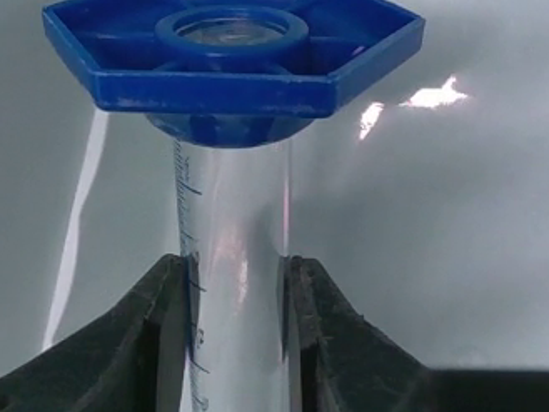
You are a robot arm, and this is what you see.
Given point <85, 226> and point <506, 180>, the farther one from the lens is point <85, 226>.
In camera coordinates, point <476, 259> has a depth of 0.172m.
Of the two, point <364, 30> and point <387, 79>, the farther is point <387, 79>.
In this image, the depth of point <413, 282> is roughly 0.177m.
